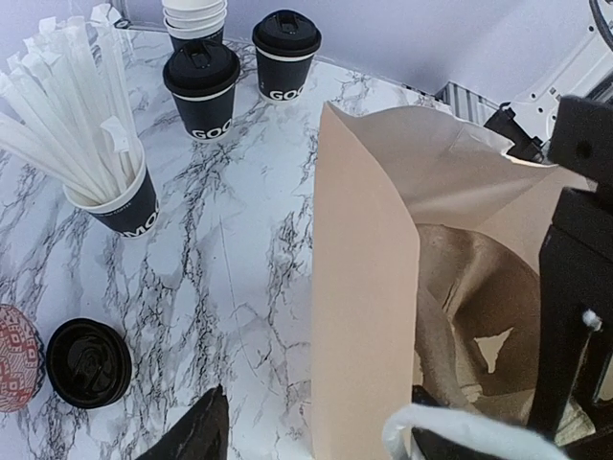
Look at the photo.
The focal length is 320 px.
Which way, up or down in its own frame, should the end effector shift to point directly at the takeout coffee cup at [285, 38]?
up
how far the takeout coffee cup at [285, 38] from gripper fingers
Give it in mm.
about 382 millimetres
